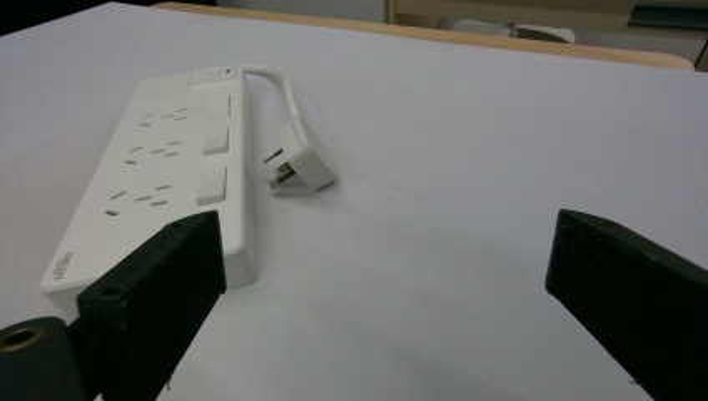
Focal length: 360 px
Between the strip at 157,176 and the plug at 303,164, how far is it, in m? Just the number. Answer: 0.081
What's the depth to the point at 476,316, in m? Just the number. Answer: 0.155
How much distance separates the camera from the strip at 157,176, in m? Just the number. Answer: 0.200
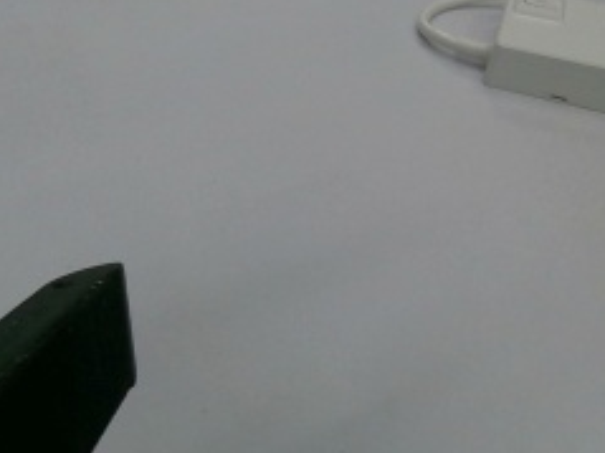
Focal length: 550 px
Between the point at 580,67 and the point at 401,327, how far is it, in m? Just the number. Answer: 0.184
What's the depth to the point at 580,67, in m? Just the number. Answer: 0.279
How much distance separates the camera from the point at 87,315, in m? Just the number. Answer: 0.080
